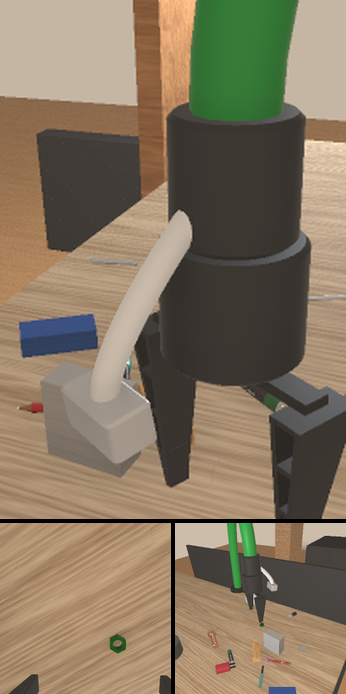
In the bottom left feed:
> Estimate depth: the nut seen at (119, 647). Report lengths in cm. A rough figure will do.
14
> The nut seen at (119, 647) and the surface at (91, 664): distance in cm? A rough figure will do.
4
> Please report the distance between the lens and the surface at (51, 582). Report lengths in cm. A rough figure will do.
15
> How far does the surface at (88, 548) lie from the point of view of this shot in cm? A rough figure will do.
14
